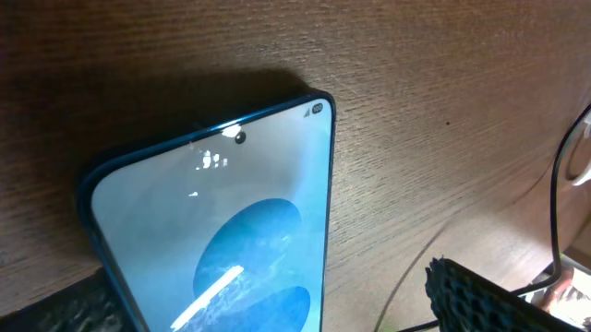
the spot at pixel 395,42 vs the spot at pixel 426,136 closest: The spot at pixel 395,42.
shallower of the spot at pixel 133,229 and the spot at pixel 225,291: The spot at pixel 133,229.
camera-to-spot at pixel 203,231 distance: 8.5 cm.
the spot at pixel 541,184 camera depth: 31.4 cm.
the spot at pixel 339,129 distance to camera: 11.9 cm.
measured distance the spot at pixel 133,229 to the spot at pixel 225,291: 4.1 cm.
